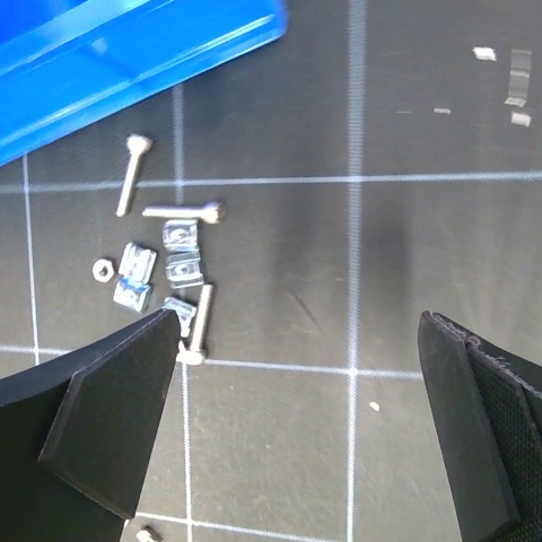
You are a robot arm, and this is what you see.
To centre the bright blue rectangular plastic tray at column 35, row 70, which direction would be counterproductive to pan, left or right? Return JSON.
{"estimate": "right"}

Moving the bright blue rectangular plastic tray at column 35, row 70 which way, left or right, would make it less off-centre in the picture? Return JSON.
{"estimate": "right"}

